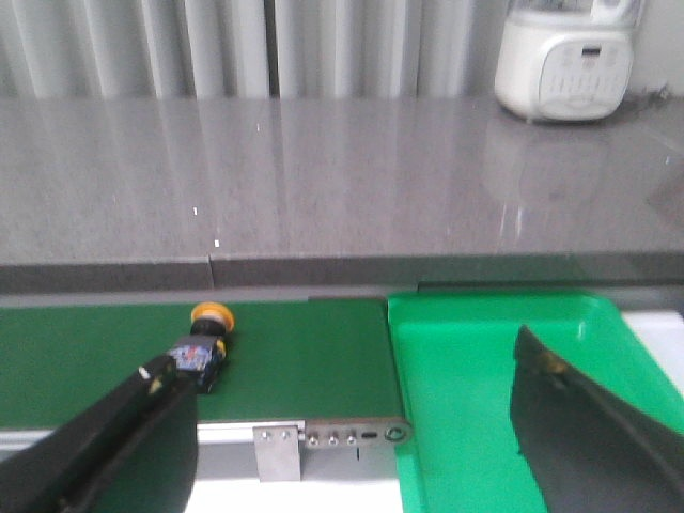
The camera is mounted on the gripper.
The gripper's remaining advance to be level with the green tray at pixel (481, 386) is 349mm.
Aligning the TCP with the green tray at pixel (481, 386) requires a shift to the right.
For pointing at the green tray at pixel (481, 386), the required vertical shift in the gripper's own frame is down.
